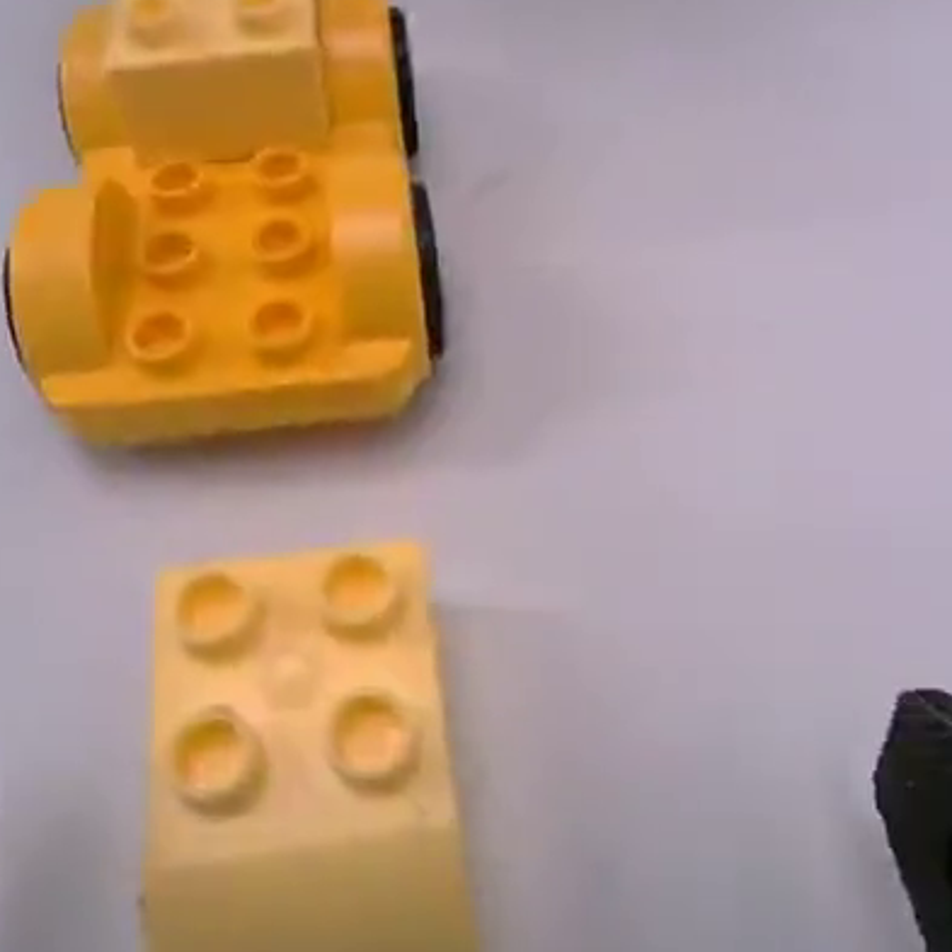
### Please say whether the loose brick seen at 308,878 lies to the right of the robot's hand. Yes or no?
no

